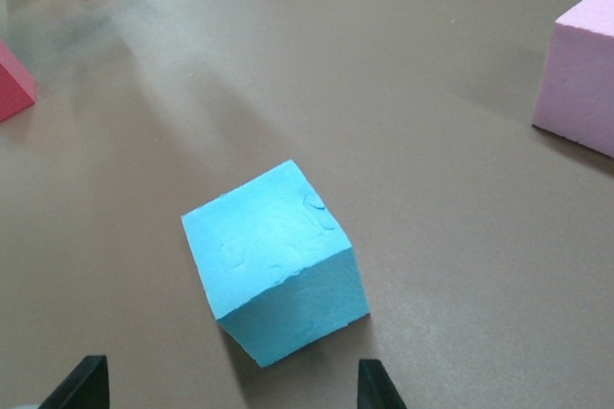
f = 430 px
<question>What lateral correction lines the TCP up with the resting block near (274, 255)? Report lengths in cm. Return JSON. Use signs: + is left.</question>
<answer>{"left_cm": -1.5}</answer>
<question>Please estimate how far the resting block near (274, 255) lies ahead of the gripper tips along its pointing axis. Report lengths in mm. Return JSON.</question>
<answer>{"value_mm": 14}</answer>
